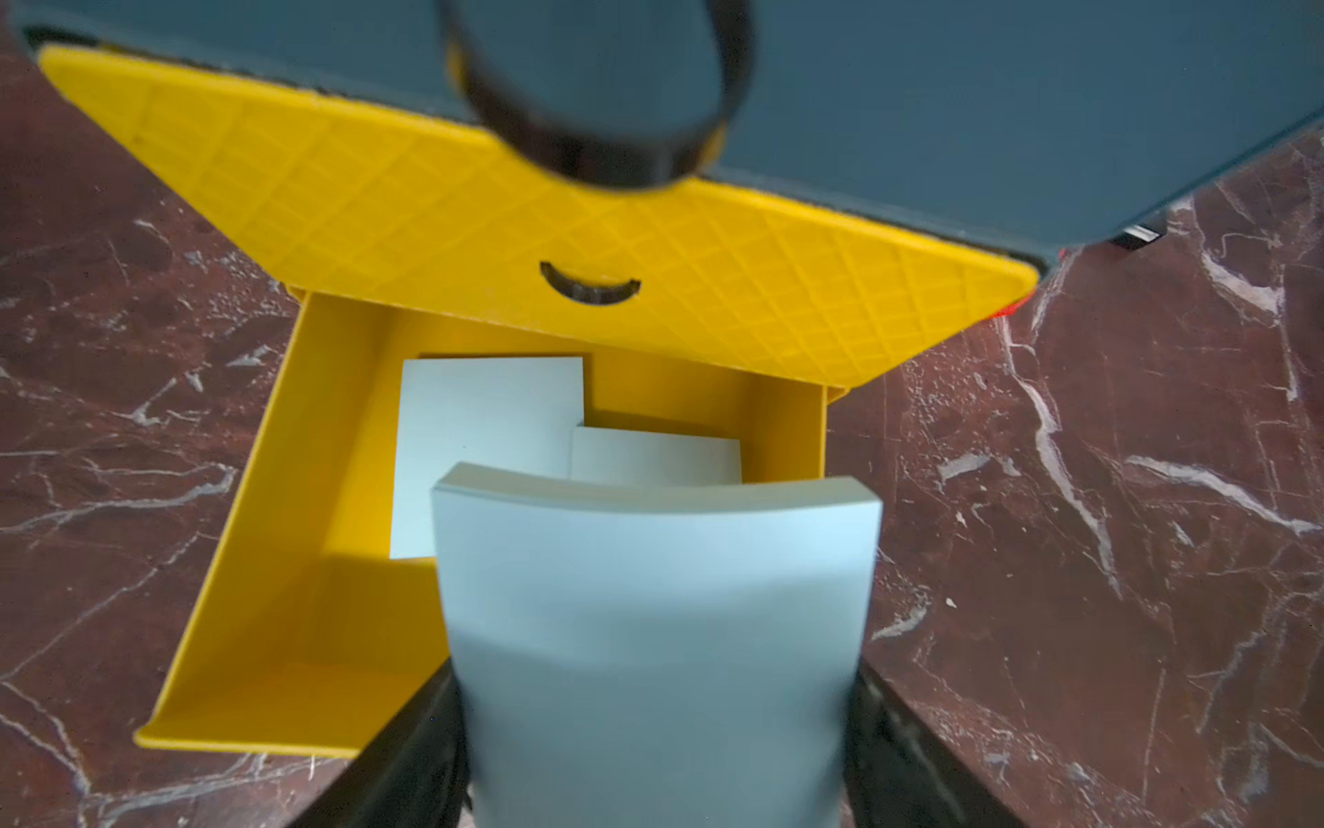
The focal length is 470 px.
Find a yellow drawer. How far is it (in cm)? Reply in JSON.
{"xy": [379, 205], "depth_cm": 10.0}
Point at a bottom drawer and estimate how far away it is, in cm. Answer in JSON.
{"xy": [314, 636], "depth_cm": 18.1}
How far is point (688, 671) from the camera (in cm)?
7.9
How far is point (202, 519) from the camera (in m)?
0.188
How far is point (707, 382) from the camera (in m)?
0.230
